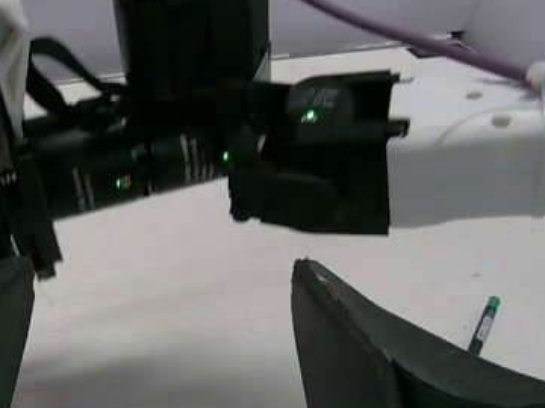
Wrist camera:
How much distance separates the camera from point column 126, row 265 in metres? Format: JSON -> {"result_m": 0.500}
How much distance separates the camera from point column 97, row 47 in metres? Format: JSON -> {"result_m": 0.719}
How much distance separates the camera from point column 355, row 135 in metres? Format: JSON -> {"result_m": 0.273}
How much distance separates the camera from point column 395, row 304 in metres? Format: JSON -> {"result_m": 0.536}
